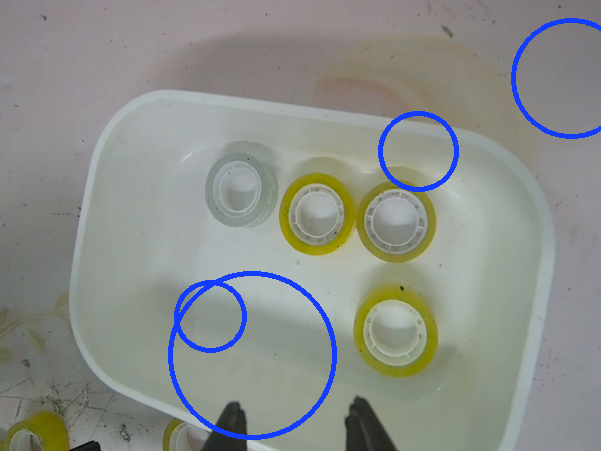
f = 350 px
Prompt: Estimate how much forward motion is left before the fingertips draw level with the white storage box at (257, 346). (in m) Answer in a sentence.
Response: The axial distance from the jaws to the white storage box at (257, 346) is 0.126m.

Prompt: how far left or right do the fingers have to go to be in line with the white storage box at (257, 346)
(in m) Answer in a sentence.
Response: I need to move sideways to line up with the white storage box at (257, 346), and the move is 0.026m to the left.

